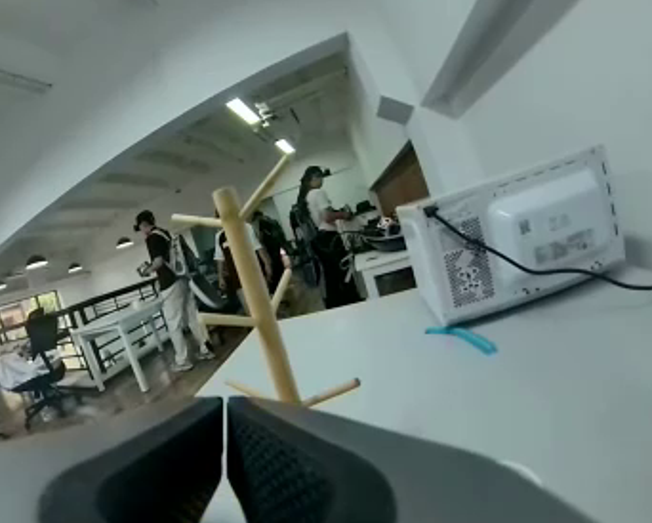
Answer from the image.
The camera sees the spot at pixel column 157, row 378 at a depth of 2.44 m.
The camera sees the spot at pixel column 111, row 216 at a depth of 3.81 m.
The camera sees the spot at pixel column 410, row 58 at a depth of 1.40 m.
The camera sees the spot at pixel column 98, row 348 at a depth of 2.44 m.
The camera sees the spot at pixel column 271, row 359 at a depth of 0.26 m.
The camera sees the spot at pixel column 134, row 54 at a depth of 1.70 m.
